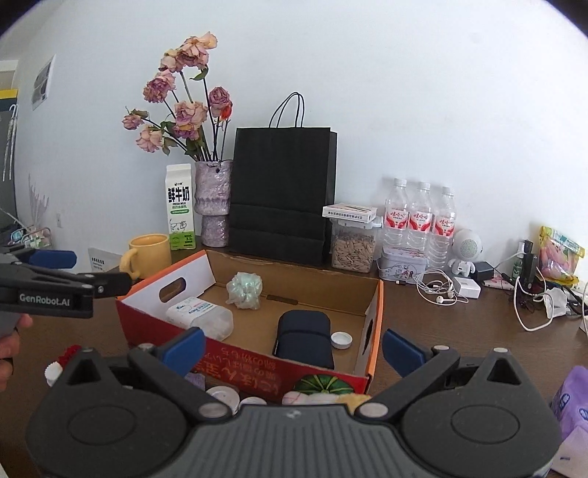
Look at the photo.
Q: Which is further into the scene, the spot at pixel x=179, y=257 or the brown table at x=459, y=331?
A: The spot at pixel x=179, y=257
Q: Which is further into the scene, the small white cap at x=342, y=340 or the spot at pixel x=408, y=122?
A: The spot at pixel x=408, y=122
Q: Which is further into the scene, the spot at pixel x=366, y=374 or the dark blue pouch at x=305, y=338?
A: The dark blue pouch at x=305, y=338
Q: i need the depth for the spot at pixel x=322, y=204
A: 60.6 centimetres
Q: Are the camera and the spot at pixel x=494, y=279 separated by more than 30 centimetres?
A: Yes
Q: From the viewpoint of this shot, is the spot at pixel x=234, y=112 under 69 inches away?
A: Yes
